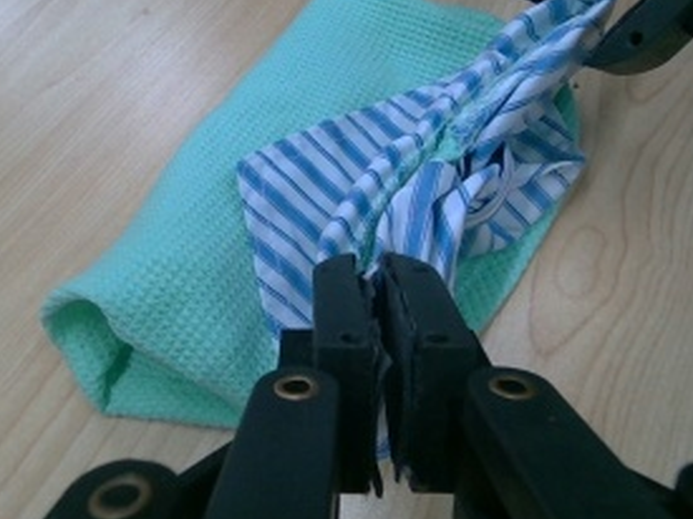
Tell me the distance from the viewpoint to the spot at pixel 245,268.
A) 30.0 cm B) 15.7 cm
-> B
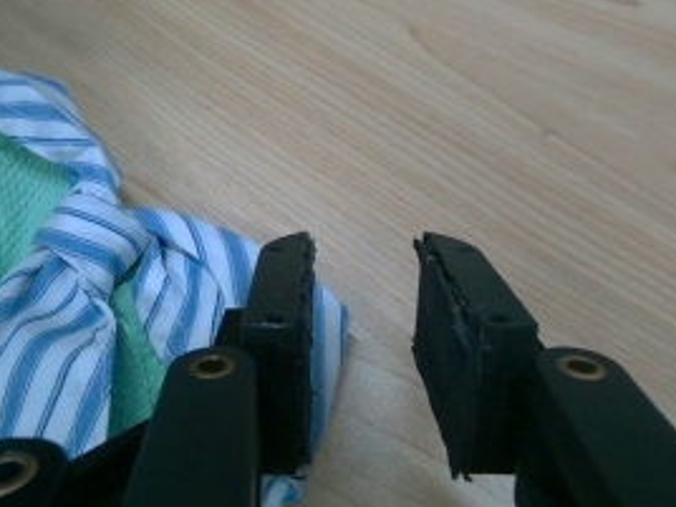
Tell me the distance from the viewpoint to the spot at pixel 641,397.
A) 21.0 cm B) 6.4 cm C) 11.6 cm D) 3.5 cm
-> B
